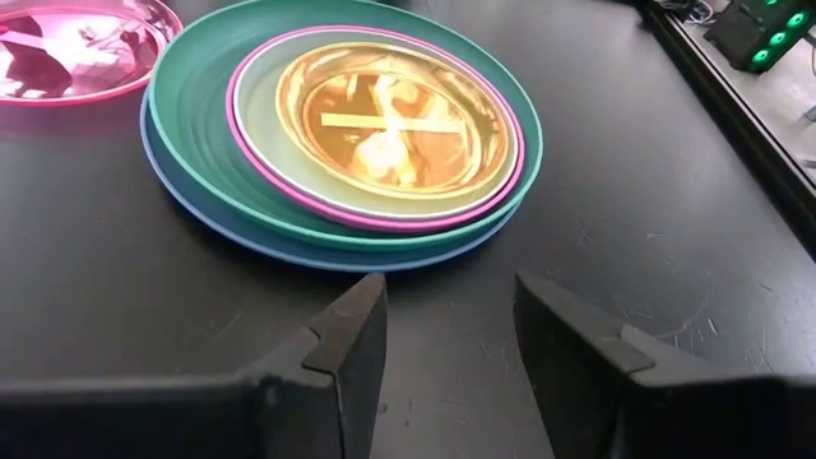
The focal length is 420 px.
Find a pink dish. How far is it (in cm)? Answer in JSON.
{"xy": [344, 217], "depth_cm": 20.9}
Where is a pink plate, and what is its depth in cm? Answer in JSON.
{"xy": [83, 46], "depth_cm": 29.2}
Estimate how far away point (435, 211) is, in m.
0.222
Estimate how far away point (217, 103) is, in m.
0.257
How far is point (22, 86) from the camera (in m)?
0.257
